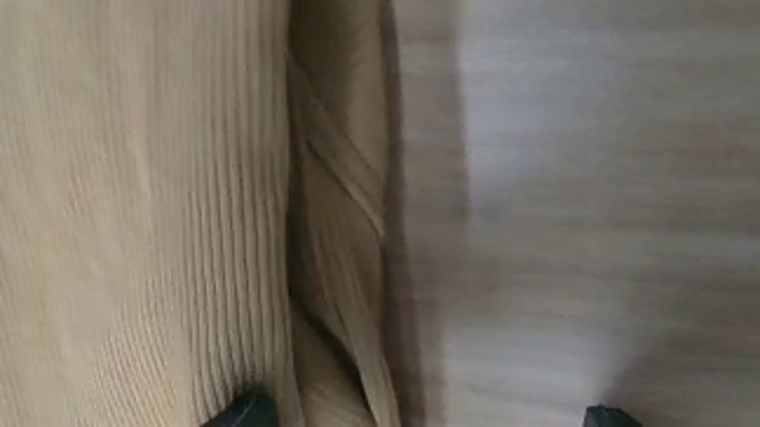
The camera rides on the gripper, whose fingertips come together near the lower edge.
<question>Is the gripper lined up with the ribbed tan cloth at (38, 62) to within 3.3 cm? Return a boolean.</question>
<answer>False</answer>
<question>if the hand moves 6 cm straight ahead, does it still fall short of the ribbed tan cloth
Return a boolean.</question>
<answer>False</answer>
